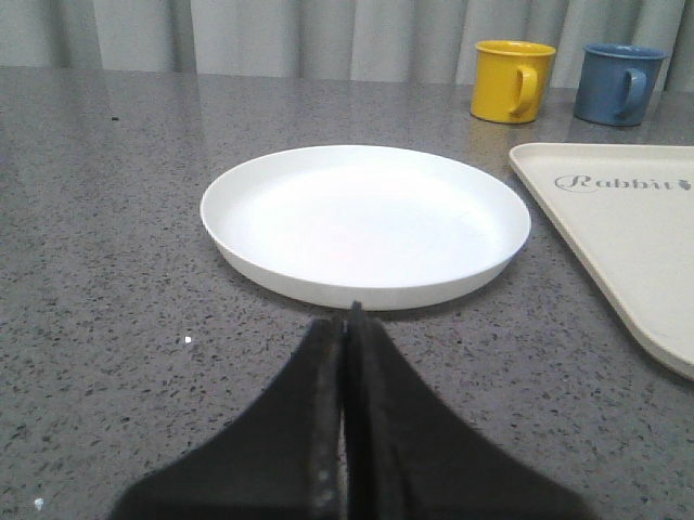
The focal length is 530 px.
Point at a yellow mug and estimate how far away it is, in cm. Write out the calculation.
Position in the image: (512, 67)
Edges: (476, 78), (544, 84)
Apparent span = sqrt((544 - 476)^2 + (84 - 78)^2) = 68 px
Physical span ≈ 6.5 cm
Depth = focal length * physical span / apparent span = 530 * 6.5 / 68 = 50.7 cm
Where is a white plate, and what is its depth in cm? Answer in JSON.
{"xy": [384, 228], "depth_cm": 32.1}
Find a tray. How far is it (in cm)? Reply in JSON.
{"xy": [618, 200], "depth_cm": 36.0}
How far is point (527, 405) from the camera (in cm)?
19.6
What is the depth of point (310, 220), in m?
0.327
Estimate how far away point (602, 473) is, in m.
0.171
